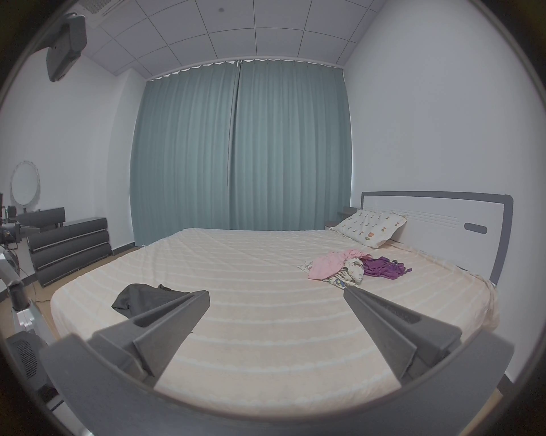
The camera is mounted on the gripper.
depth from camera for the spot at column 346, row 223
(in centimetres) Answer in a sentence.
The spot at column 346, row 223 appears at a camera distance of 144.2 centimetres.

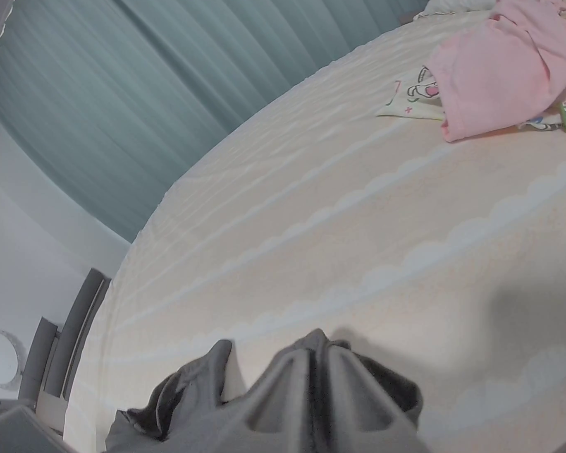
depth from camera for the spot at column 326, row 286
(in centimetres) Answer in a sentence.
The spot at column 326, row 286 appears at a camera distance of 13.2 centimetres.

